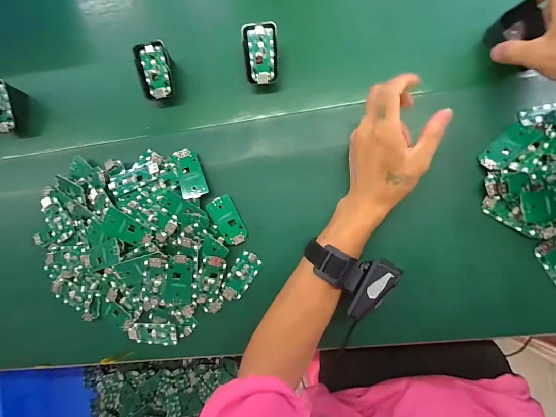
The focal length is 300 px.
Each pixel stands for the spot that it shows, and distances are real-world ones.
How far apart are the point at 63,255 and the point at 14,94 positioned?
24.9 centimetres

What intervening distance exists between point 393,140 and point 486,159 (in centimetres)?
14.6

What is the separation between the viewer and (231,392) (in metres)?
0.283

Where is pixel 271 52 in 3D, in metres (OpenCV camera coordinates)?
(-0.008, -0.196, 0.368)

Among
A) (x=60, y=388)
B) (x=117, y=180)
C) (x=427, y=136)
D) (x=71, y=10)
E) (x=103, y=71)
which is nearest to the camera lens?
(x=427, y=136)

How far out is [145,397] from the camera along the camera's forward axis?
738 millimetres

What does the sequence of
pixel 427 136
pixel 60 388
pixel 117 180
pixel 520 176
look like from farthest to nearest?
pixel 60 388 > pixel 117 180 > pixel 520 176 > pixel 427 136

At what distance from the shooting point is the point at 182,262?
36.0 centimetres

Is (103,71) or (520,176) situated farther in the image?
(103,71)

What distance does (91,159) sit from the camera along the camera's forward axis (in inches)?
16.35

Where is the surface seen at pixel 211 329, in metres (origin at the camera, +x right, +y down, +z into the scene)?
(-0.085, 0.156, 0.384)

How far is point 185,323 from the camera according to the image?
0.385m

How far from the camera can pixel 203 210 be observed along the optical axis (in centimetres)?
37.3

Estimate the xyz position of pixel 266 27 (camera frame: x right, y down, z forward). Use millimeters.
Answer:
(-14, -222, 359)

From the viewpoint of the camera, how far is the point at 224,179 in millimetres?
382

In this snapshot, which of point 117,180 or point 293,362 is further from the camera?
point 117,180

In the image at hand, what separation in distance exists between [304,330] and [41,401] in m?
0.887

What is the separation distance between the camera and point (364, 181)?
0.303m

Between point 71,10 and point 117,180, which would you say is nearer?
point 117,180

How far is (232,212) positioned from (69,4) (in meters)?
0.682

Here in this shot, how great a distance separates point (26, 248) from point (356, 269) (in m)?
0.556

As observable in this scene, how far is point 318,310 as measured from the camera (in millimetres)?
311

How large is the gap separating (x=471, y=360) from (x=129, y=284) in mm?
512
